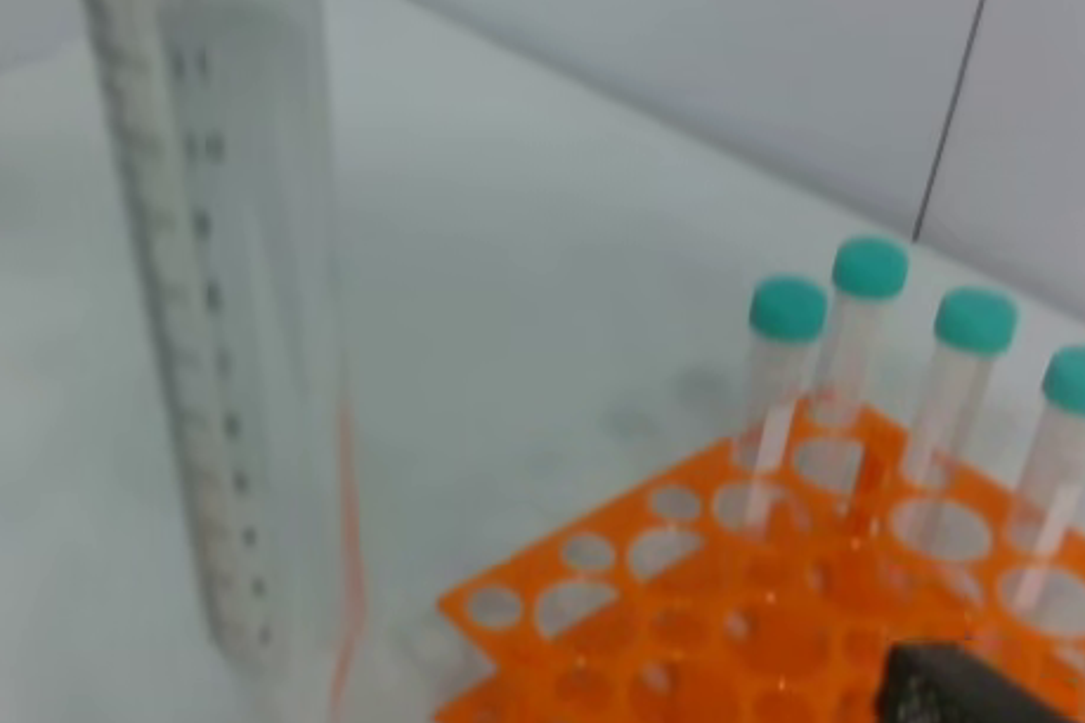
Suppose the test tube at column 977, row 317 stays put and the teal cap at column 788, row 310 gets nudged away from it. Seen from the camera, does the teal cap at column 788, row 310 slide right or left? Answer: Left.
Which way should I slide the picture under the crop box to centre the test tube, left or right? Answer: Left.
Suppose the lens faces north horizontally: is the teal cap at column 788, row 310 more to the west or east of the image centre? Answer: East.
